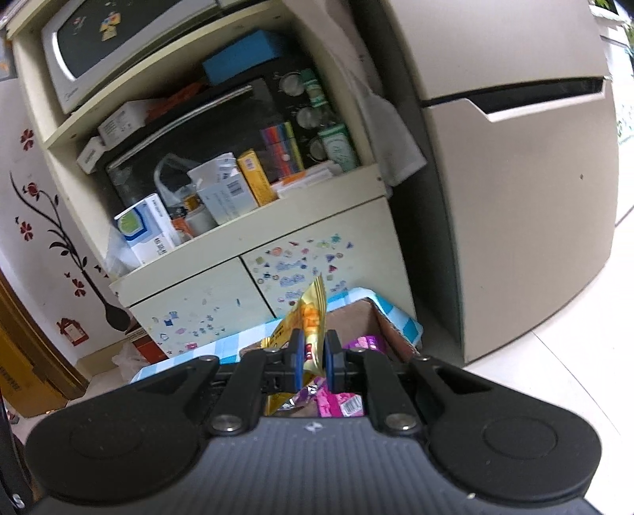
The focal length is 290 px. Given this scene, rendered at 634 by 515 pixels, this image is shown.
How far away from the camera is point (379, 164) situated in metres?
0.472

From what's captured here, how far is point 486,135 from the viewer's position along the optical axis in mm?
339

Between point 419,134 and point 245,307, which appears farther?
point 245,307

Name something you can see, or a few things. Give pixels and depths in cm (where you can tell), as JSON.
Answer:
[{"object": "microwave", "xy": [119, 44]}, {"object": "beige refrigerator", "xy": [515, 198], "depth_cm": 39.3}]

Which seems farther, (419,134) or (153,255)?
(153,255)

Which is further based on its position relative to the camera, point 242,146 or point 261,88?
point 242,146

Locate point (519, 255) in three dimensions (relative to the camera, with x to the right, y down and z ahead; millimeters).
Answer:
(379, -22, 450)

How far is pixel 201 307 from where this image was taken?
521 millimetres

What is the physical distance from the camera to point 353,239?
1.647 ft

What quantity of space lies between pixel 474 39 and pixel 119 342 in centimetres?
153.2

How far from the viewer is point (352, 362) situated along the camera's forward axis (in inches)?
3.86

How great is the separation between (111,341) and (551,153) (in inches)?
63.54

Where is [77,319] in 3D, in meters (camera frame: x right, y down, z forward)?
(-1.071, 0.234, 1.011)

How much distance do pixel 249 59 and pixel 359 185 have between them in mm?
299

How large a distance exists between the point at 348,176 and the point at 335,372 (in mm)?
403

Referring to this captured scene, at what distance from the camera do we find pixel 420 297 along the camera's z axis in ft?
2.544

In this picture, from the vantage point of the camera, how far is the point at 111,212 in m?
0.520

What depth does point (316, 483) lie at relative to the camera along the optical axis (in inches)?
1.57
